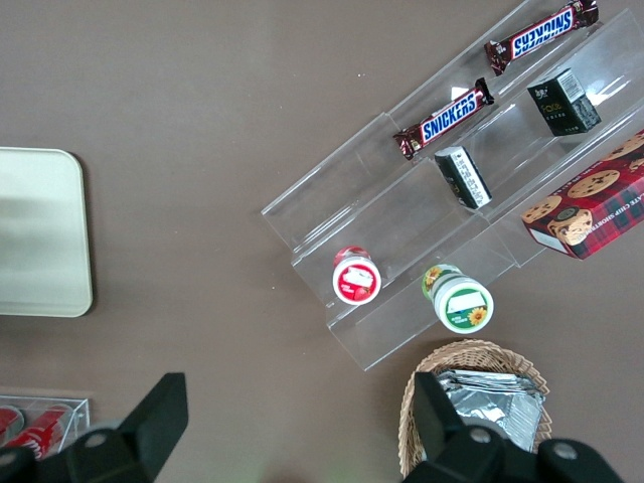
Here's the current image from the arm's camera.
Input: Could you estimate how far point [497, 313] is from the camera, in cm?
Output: 63.2cm
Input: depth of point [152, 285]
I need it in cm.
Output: 62.0cm
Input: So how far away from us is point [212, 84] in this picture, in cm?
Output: 56.1cm
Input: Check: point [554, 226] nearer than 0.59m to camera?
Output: yes
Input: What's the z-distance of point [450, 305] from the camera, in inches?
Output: 14.8in
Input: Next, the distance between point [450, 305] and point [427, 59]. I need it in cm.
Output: 36.1cm
